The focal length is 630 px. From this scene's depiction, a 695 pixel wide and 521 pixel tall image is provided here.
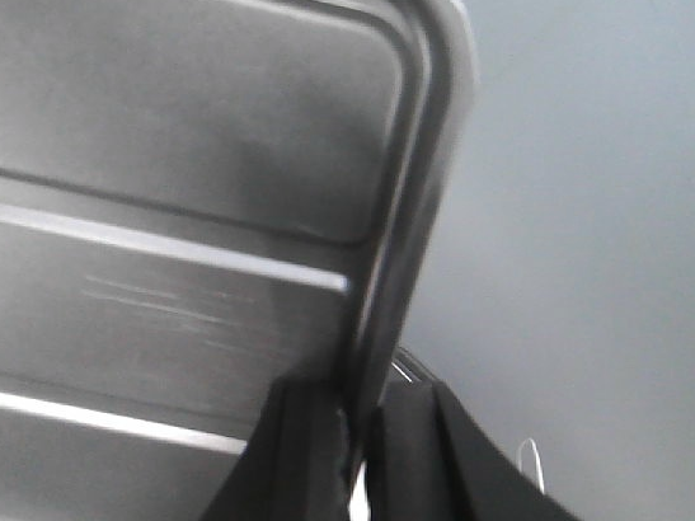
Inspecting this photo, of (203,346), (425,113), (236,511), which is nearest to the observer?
(236,511)

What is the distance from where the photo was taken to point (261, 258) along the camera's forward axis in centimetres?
10.7

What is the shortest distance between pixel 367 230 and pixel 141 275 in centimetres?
4.0

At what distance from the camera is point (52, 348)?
117 millimetres

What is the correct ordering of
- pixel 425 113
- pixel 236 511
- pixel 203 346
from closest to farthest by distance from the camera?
pixel 236 511 < pixel 425 113 < pixel 203 346

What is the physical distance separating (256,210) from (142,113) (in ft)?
0.074

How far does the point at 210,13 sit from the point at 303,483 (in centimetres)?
6.6

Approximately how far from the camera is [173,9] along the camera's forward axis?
0.296ft

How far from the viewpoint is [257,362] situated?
116 millimetres

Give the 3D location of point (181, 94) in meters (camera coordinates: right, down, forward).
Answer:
(-0.025, -0.025, 0.096)

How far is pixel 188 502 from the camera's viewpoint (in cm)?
13.1

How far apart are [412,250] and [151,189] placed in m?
0.044

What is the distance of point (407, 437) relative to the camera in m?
0.091

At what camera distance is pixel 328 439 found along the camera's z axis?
0.091 m

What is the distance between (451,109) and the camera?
91mm

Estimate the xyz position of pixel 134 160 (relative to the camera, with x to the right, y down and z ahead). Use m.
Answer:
(-0.034, -0.016, 0.100)

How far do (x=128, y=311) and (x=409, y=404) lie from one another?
2.08 inches

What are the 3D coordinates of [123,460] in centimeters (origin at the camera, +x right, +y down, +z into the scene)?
(-4.4, 4.0, 12.6)

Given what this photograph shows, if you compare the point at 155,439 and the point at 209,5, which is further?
the point at 155,439

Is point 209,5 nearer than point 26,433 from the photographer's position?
Yes

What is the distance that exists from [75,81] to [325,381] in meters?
0.063

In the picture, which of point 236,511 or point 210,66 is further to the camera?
point 210,66

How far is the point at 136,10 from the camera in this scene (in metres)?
0.091
